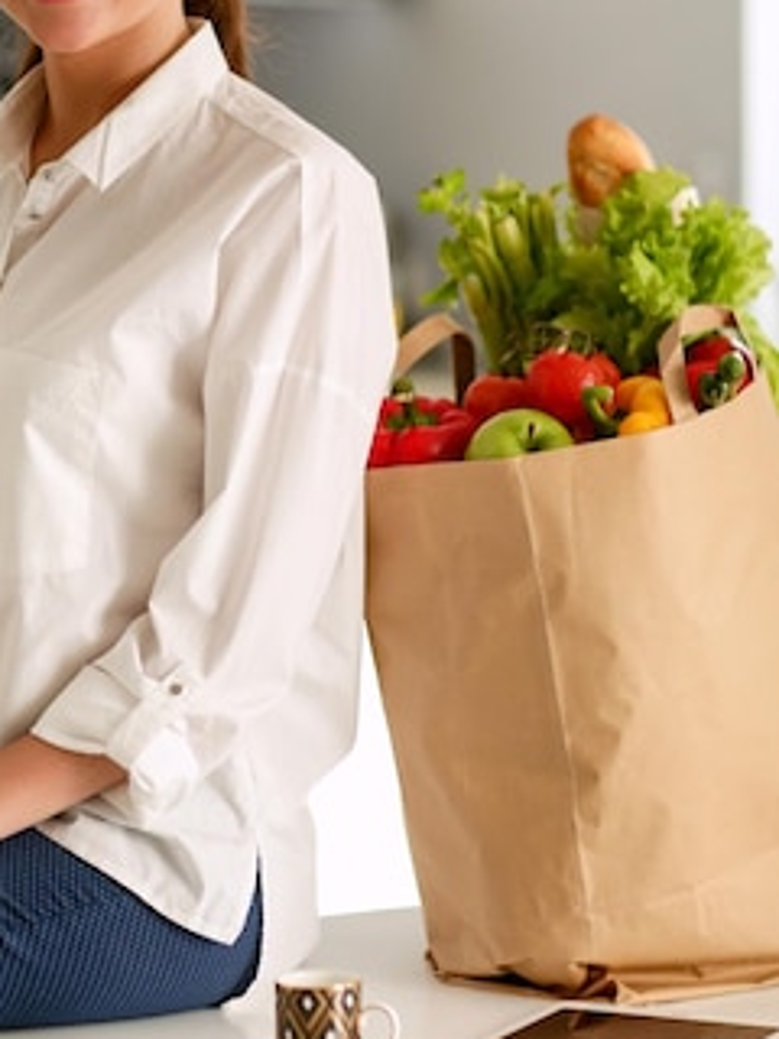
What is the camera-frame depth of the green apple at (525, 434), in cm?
283.3
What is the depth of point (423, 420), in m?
2.923
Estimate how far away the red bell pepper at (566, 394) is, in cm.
289.1
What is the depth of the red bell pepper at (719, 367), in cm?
287.3
